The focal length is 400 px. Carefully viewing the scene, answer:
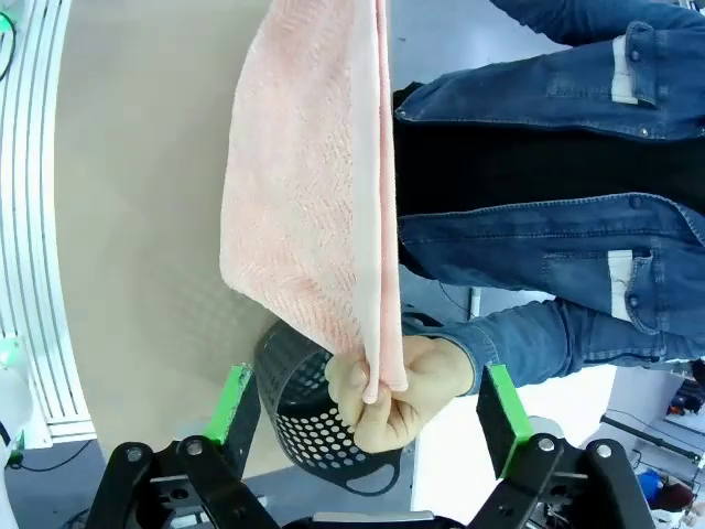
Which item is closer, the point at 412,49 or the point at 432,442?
the point at 432,442

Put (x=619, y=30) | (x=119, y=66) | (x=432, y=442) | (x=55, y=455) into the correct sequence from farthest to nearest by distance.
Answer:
(x=55, y=455)
(x=432, y=442)
(x=119, y=66)
(x=619, y=30)

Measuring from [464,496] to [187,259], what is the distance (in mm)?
1050

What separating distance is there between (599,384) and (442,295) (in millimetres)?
969

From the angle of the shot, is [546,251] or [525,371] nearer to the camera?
[525,371]

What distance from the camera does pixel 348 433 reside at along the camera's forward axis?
2.162ft

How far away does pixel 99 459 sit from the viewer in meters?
1.346

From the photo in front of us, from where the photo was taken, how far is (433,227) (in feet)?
2.130

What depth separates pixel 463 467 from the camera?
3.363 ft

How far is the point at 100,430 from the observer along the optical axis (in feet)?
1.766

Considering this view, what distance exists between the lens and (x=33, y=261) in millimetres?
560

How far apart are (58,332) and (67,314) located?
0.543 ft

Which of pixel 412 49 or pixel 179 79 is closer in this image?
pixel 179 79

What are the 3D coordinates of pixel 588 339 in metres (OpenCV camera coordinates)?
(0.318, 0.092, 0.470)

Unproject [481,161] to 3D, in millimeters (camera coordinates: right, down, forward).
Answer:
(186, -161, 545)

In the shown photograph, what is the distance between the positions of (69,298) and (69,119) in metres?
0.269

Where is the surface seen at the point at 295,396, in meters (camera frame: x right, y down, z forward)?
(-0.108, 0.229, 0.706)

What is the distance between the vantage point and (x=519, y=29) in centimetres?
212.5

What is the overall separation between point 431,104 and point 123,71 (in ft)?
1.653

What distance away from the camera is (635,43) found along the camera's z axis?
1.093 ft

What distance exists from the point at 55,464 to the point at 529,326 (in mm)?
1875

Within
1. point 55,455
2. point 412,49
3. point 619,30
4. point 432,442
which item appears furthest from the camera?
point 412,49

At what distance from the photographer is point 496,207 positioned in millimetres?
536
